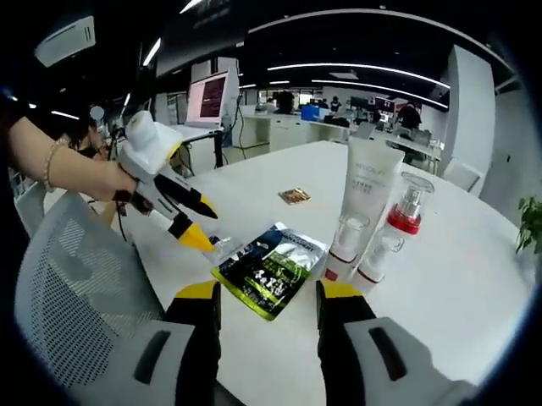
distant one of point (310, 118), point (362, 95): Point (362, 95).
sensor-to-point (267, 116) distance: 3.23 m.
lens-to-point (201, 236) distance: 0.23 m.
camera range to point (393, 185): 0.15 m.
d(point (393, 185), point (227, 352)): 0.25 m.
farther one between point (351, 103) and point (227, 352): Point (351, 103).
